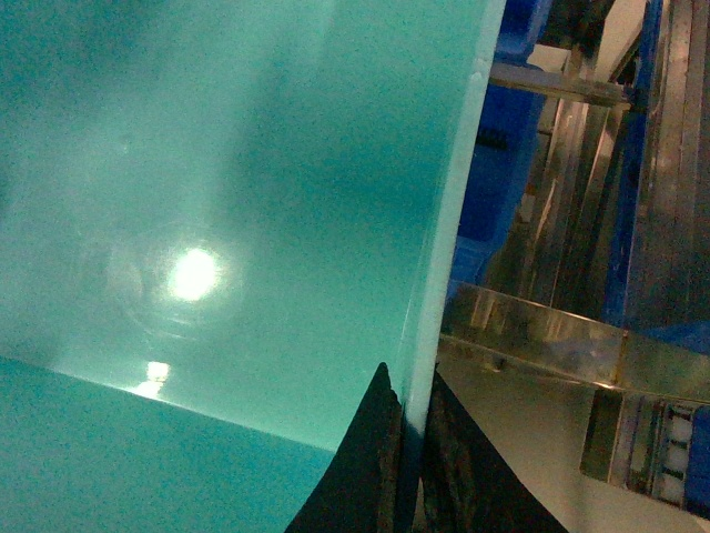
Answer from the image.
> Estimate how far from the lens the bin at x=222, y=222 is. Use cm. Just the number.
19.2
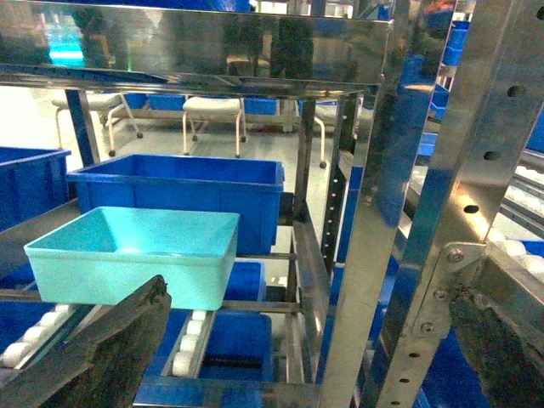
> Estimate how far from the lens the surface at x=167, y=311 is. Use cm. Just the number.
9.7
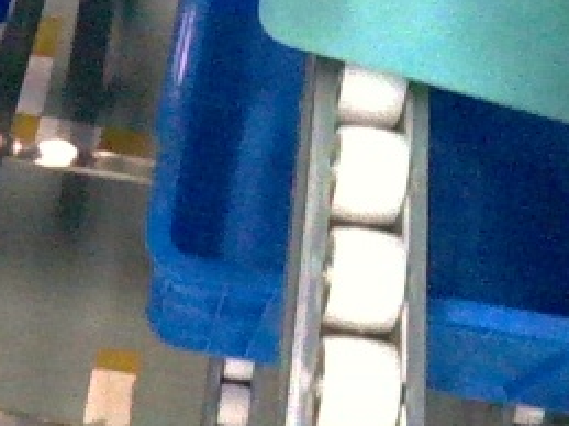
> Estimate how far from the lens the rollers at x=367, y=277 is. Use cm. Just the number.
26.7
